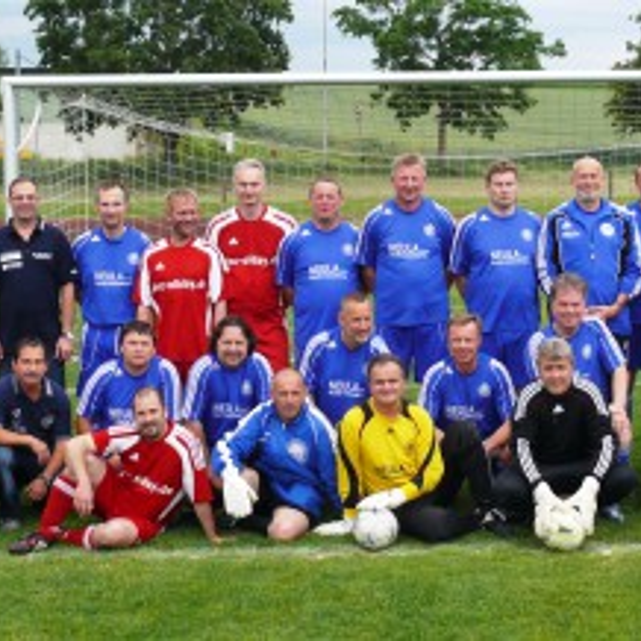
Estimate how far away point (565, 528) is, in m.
5.449
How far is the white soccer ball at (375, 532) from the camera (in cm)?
552.3
